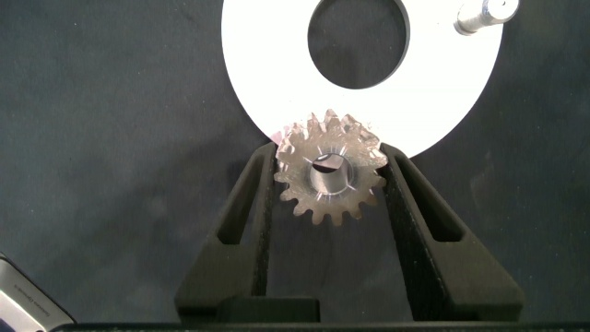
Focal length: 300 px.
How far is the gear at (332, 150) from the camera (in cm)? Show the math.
Real span ≈ 3.7 cm
Edges: (327, 214), (335, 114)
Apparent span = √((335 - 327)² + (214 - 114)²) = 100 px
Distance from the camera = focal length · real span / apparent span = 300 · 3.7 / 100 = 11.1 cm
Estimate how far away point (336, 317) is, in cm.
20.1
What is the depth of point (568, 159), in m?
0.161
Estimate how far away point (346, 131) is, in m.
0.104
